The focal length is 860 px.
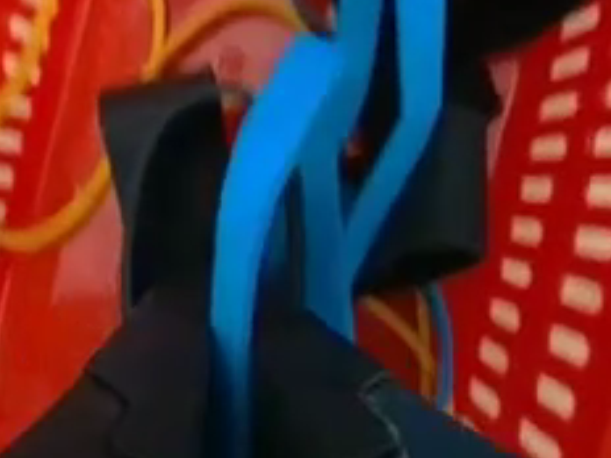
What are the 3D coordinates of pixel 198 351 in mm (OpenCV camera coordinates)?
(-10, 12, 82)

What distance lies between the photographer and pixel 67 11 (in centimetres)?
16.1

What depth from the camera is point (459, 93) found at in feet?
0.48

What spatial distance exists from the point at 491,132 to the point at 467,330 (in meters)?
0.04

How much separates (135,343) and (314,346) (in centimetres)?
1.7

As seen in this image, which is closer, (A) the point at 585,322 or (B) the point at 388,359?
(A) the point at 585,322

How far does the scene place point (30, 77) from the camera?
0.510 feet

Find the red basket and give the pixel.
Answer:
(380, 69)

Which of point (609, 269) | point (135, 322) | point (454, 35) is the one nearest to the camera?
point (135, 322)

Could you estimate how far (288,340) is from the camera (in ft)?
0.28

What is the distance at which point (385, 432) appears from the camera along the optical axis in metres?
0.07

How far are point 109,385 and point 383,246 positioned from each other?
0.07 metres

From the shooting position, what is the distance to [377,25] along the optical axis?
128 mm

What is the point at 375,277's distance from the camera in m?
0.15

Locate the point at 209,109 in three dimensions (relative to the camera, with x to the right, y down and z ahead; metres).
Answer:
(-0.015, -0.019, 0.133)

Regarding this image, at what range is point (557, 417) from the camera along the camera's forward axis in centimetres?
12.3

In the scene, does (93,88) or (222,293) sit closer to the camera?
(222,293)

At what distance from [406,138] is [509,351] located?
0.130 ft
